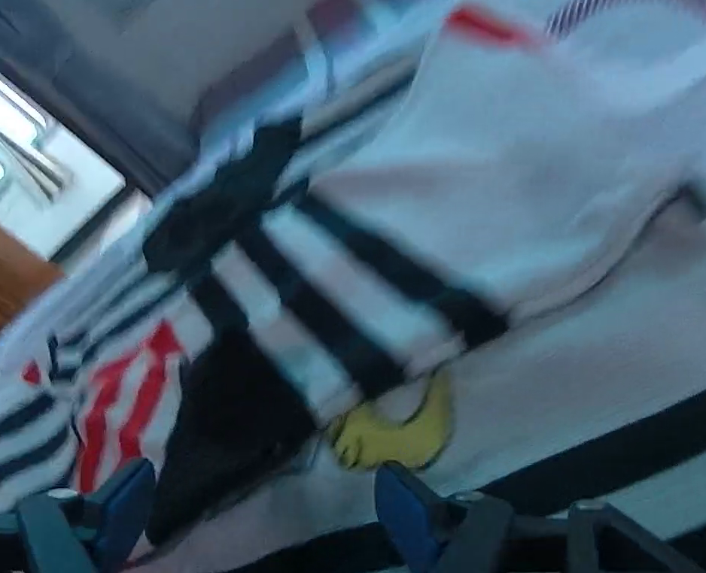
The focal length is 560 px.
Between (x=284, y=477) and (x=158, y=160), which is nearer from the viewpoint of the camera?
(x=284, y=477)

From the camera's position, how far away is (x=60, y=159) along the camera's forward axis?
299.5cm

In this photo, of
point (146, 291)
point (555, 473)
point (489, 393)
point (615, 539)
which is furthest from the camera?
point (146, 291)

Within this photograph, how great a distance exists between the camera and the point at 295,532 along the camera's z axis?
0.18 metres

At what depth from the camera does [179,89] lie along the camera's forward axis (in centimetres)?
167.8

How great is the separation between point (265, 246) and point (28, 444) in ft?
0.77

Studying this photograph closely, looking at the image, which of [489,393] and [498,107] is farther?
[498,107]

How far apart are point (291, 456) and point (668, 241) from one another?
0.15 meters

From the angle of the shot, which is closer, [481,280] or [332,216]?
[481,280]

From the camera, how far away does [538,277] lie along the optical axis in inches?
7.23

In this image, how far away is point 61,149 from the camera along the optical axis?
2.98 meters

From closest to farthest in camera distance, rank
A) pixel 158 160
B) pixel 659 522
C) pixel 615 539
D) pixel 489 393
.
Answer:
pixel 615 539 → pixel 659 522 → pixel 489 393 → pixel 158 160

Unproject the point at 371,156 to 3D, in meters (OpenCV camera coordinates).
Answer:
(0.011, -0.070, 0.297)

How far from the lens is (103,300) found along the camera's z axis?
0.41m

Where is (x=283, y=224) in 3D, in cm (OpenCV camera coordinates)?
(-3.8, -3.4, 30.5)

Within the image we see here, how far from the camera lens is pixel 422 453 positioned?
172 millimetres

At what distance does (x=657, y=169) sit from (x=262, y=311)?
18.8 cm

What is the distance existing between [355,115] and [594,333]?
22.5 centimetres

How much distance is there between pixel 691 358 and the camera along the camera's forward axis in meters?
0.14

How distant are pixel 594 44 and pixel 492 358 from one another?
0.564 feet

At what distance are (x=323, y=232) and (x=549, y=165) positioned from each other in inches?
4.63

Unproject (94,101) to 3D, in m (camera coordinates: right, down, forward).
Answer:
(-0.758, -0.582, 1.501)

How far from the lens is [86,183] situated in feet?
10.00
